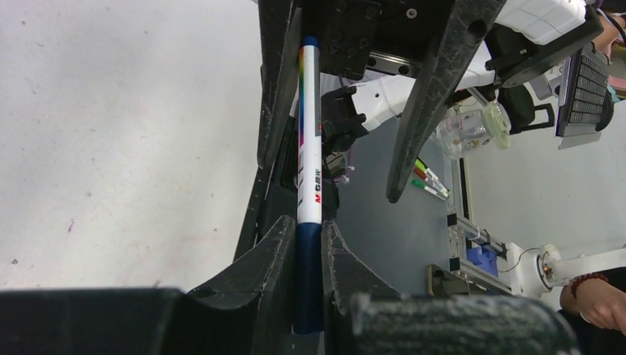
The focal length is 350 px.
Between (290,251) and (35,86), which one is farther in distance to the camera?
(35,86)

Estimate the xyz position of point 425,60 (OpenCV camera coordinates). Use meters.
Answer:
(0.051, -0.053, 0.158)

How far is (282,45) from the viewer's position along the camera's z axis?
0.15 m

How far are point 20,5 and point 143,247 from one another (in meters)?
0.32

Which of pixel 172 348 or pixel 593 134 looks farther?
pixel 593 134

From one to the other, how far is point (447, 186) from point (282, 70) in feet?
2.85

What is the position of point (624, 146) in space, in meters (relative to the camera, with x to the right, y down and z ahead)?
(1.771, -0.176, 1.933)

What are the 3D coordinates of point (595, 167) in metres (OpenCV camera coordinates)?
(1.655, -0.058, 1.995)

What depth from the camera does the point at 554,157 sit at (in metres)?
2.18

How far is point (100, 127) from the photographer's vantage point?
438 mm

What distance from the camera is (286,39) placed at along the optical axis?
15.2 centimetres

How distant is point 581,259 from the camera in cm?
89.4

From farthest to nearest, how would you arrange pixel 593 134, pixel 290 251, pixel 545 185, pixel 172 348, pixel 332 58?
pixel 545 185 → pixel 593 134 → pixel 332 58 → pixel 290 251 → pixel 172 348

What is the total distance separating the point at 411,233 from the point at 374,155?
0.19 m

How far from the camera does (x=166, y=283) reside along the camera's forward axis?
425mm

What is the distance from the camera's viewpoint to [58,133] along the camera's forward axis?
0.41 m

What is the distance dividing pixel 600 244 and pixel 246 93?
7.029 feet

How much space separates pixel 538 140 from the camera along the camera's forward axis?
2291 millimetres

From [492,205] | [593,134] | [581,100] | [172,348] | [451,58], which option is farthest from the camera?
[492,205]

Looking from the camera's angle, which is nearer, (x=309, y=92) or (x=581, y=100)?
(x=309, y=92)

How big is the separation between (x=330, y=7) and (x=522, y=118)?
1.80 meters

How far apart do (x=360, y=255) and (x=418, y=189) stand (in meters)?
0.28

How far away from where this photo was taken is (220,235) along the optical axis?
1.606 ft
